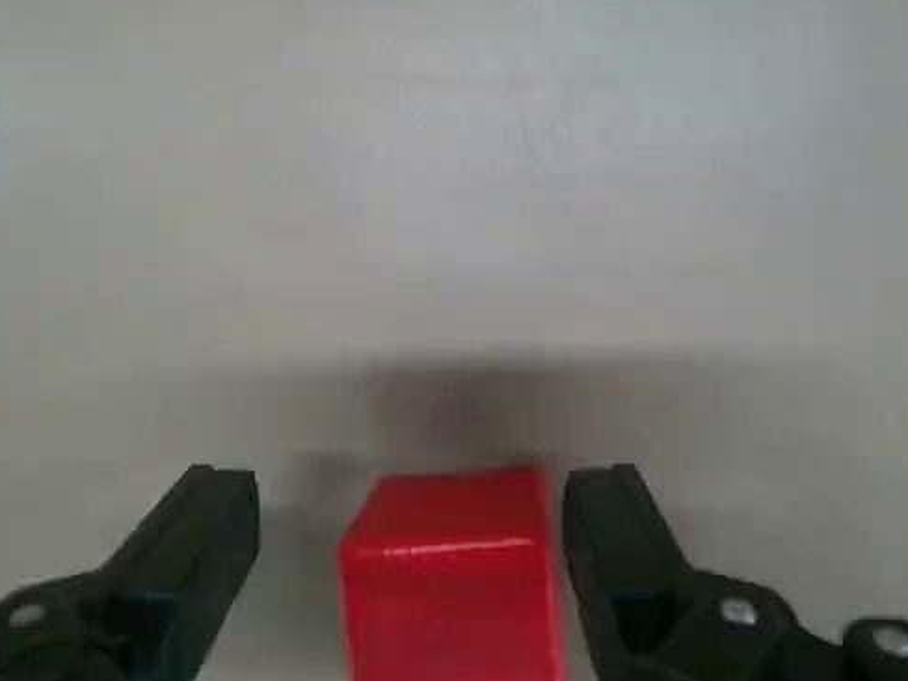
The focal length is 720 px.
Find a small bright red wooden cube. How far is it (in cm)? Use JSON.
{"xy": [451, 574], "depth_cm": 15.0}
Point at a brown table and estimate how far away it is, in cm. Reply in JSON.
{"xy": [603, 134], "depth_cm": 20.2}
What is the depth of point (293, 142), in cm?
20.9
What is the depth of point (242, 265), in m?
0.210
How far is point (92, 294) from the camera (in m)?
0.213
